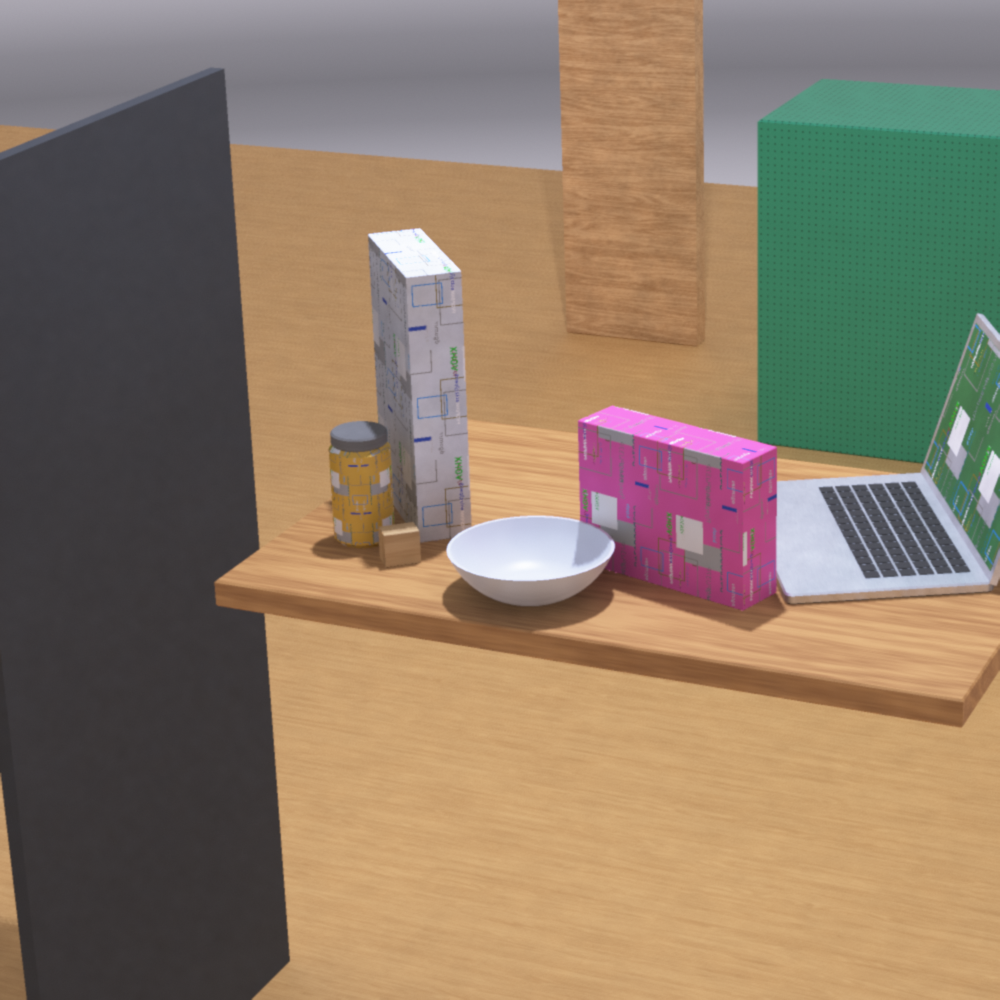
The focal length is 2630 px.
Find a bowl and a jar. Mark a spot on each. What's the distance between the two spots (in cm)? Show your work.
Bowl: pixel (531, 558), depth: about 281.6 cm
Jar: pixel (360, 482), depth: about 285.7 cm
Offset across the image: about 20.2 cm
Depth offset = 285.7 - 281.6 = 4.1 cm
Total distance = sqrt(offset across the image^2 + depth offset^2) = sqrt(20.2^2 + 4.1^2) = 20.6 cm
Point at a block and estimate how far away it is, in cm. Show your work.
Location: (399, 544)
Edge pixels: (397, 524), (402, 564)
Size in the image = sqrt((402 - 397)^2 + (564 - 524)^2) = 40 px
True size: about 4.4 cm
Distance = focal length * true size / size in the image = 2630 * 4.4 / 40 = 289.3 cm
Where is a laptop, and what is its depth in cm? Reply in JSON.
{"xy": [906, 513], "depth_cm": 290.0}
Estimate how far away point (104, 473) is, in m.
3.125
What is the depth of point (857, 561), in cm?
277.6
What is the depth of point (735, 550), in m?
2.681
